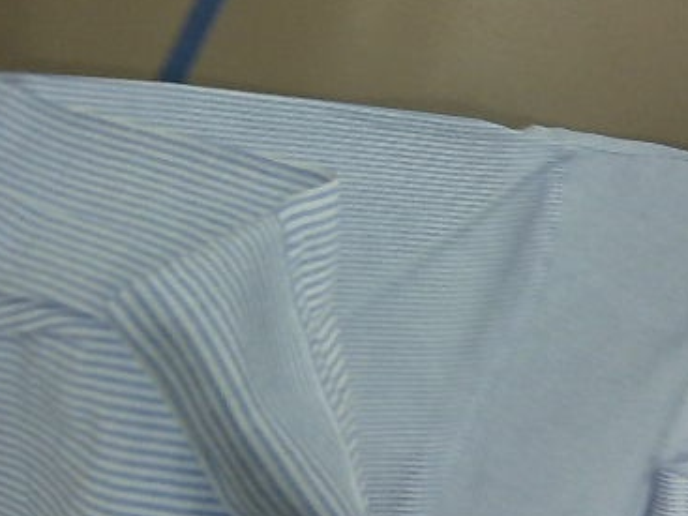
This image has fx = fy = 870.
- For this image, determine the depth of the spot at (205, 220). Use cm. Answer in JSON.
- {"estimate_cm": 23.3}
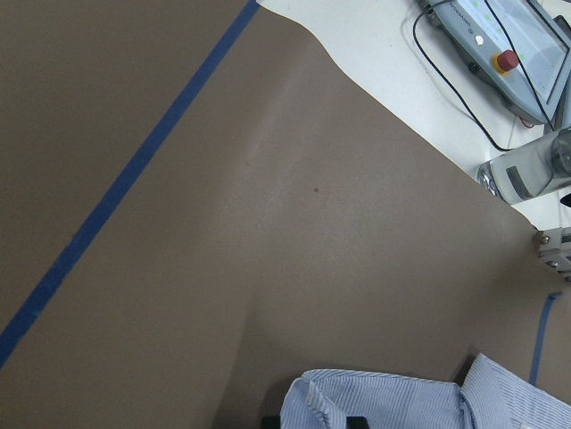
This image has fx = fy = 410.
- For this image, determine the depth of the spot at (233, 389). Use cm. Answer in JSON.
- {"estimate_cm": 26.6}
